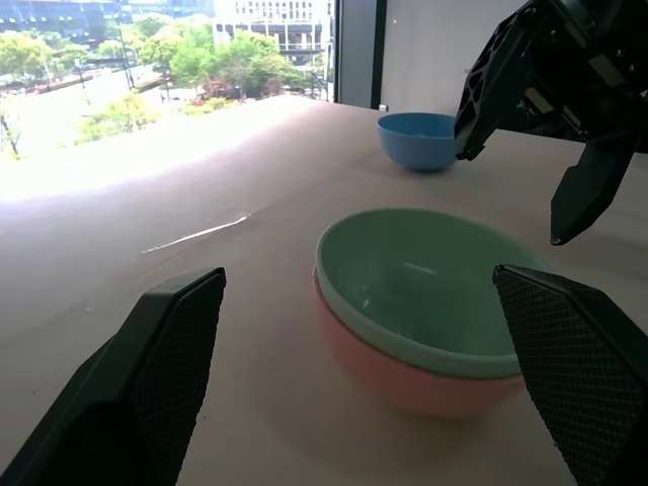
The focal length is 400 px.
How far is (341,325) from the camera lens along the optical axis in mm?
189

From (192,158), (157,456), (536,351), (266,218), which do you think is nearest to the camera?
(157,456)

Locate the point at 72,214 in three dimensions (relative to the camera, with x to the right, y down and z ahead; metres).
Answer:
(-0.269, -0.034, 0.426)

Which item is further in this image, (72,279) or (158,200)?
(158,200)

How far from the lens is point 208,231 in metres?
0.39

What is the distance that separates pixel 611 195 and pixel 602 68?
0.06 metres

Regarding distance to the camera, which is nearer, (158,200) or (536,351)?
(536,351)

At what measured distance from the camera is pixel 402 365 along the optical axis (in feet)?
0.55

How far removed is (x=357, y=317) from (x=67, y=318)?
0.23m

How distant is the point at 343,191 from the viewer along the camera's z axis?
1.521 feet

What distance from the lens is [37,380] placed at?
0.774 ft

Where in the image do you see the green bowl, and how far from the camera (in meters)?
(424,282), 0.268 meters

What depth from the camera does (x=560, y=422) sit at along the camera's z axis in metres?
0.07

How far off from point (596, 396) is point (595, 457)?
10 millimetres

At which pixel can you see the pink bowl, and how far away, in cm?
(396, 376), 17.5 cm

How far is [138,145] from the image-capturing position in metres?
0.63

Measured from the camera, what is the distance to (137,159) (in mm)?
567

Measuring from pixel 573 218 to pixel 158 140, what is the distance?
2.031 feet

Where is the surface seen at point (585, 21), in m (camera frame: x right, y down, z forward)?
(0.109, -0.093, 0.163)
